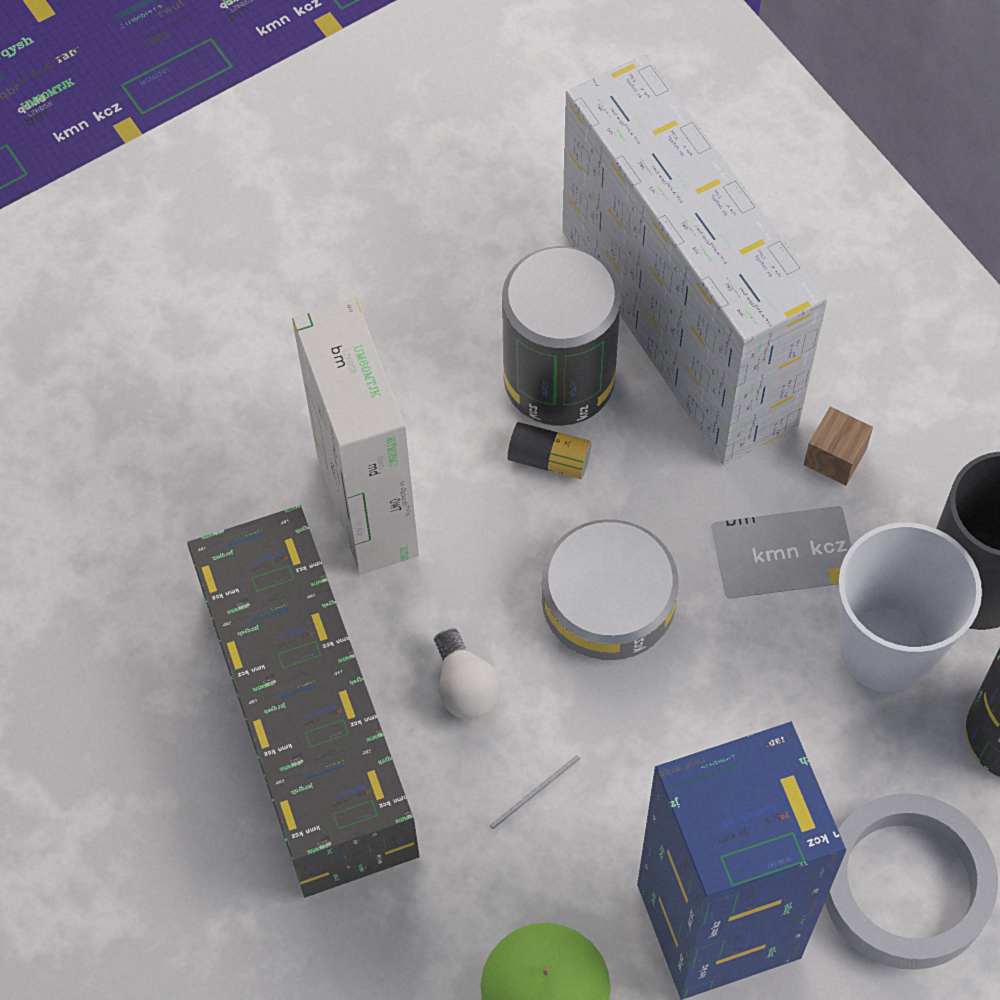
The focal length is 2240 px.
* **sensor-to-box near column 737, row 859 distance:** 1.12 metres
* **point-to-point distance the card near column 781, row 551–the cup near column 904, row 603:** 0.09 metres
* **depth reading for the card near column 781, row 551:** 1.43 metres
